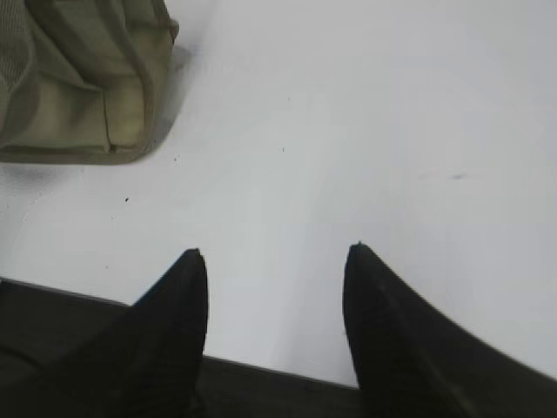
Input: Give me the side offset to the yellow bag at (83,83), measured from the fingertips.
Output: Should be 15.2 cm to the left.
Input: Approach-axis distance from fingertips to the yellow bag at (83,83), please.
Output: 26.0 cm.
